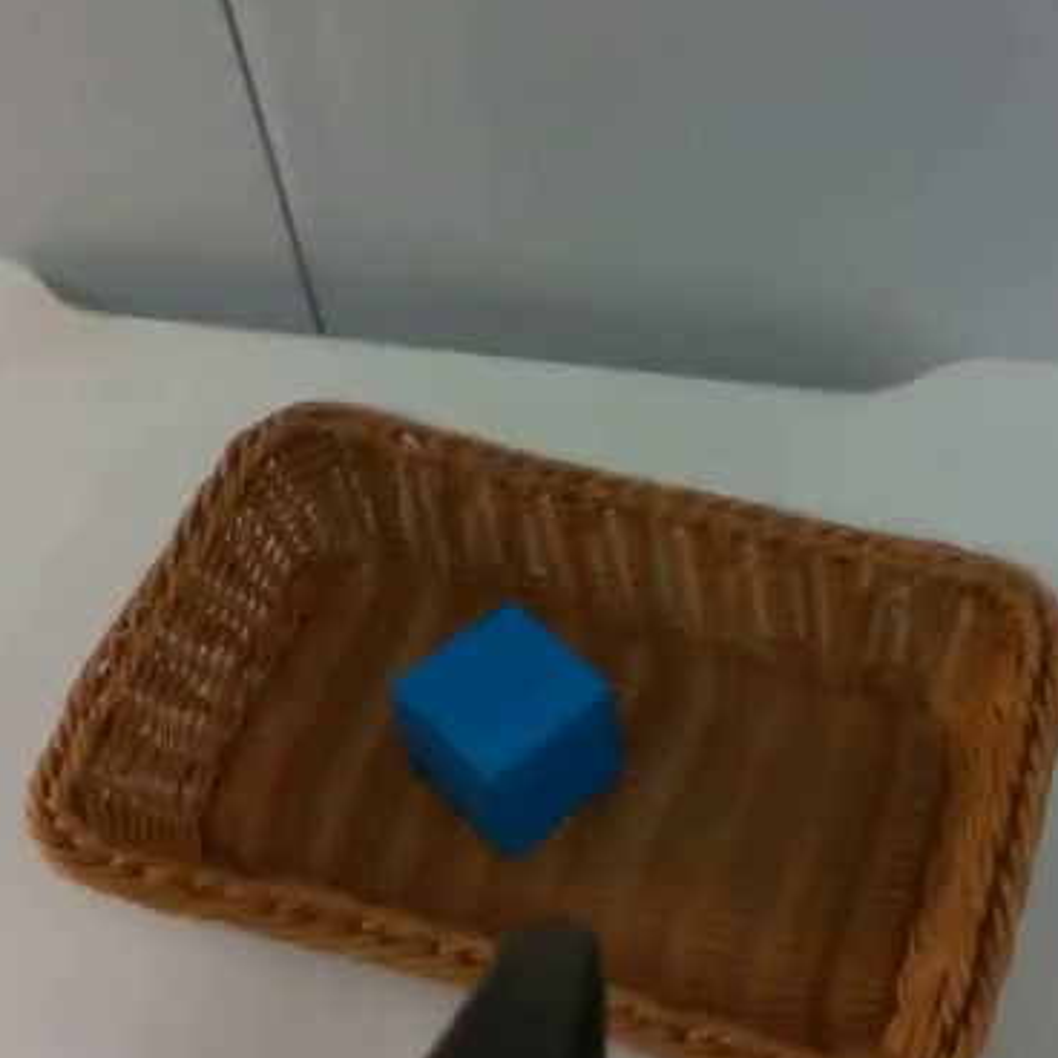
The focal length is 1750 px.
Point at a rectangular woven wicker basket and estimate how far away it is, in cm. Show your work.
Position in the image: (973, 780)
Edge pixels: (131, 596), (1029, 873)
Apparent size = √((1029 − 131)² + (873 − 596)²) = 940 px
True size ≈ 30.3 cm
Distance from the camera = focal length × true size ÷ apparent size = 1750 × 30.3 ÷ 940 = 56.4 cm
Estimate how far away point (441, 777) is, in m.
0.56
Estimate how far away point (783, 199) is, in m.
0.68
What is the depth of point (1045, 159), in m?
0.65
